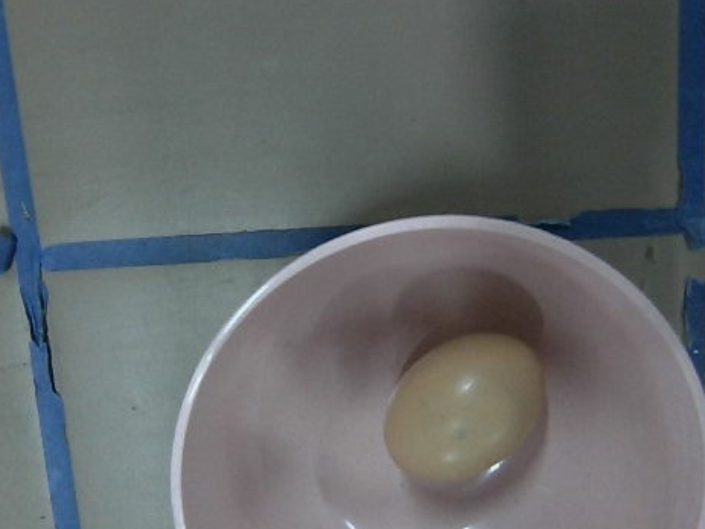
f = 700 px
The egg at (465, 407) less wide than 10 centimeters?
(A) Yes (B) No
A
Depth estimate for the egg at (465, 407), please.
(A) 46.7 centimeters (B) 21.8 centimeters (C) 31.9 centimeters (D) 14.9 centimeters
B
